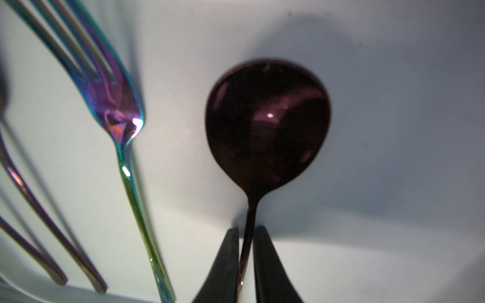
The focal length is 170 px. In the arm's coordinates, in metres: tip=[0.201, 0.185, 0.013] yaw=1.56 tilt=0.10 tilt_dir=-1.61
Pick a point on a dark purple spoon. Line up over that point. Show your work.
Dark purple spoon: at (268, 126)
Spot straight below the gripper: (251, 241)
Offset right in the image ~ 0.005 m
Offset up in the image ~ 0.065 m
Image right, in the arm's axes = (cos(yaw), sin(yaw)) = (cos(1.56), sin(1.56)) = (0.011, 1.000)
Image up, in the arm's axes = (-sin(yaw), cos(yaw)) = (-1.000, 0.011)
Move = offset right * image right + offset up * image up = 0.005 * (0.011, 1.000) + 0.065 * (-1.000, 0.011) = (-0.065, 0.006) m
Target = tip + move = (0.201, 0.185) + (-0.065, 0.006) = (0.136, 0.191) m
Length of the move = sqrt((-0.065)**2 + 0.006**2) = 0.065 m
Lined up before moving (within 0.02 m)? 0.065 >= 0.02, so no
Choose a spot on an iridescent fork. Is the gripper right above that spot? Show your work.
Iridescent fork: at (116, 105)
Spot straight below the gripper: (251, 241)
Offset right in the image ~ -0.056 m
Offset up in the image ~ 0.070 m
Image right, in the arm's axes = (cos(yaw), sin(yaw)) = (cos(1.56), sin(1.56)) = (0.011, 1.000)
Image up, in the arm's axes = (-sin(yaw), cos(yaw)) = (-1.000, 0.011)
Move = offset right * image right + offset up * image up = -0.056 * (0.011, 1.000) + 0.070 * (-1.000, 0.011) = (-0.071, -0.055) m
Target = tip + move = (0.201, 0.185) + (-0.071, -0.055) = (0.130, 0.130) m
Length of the move = sqrt((-0.071)**2 + (-0.055)**2) = 0.090 m
Lined up (within 0.02 m)? 0.090 >= 0.02, so no
